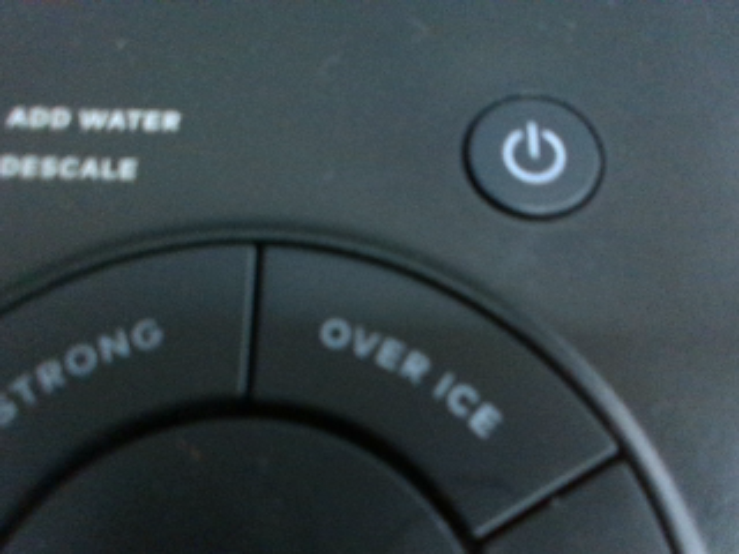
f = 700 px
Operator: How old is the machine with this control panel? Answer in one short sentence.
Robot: I can't tell the machine's age from this photo.
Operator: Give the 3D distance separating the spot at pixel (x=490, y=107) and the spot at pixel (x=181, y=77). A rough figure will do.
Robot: approx 1 in
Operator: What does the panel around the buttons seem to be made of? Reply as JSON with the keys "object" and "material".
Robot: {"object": "panel", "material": "plastic"}
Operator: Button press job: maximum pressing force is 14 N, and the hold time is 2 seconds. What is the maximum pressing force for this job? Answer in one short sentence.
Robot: The maximum pressing force is 14 N.
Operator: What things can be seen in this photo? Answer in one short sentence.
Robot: A dark control panel with a round power button, curved buttons in a ring, and some printed words.
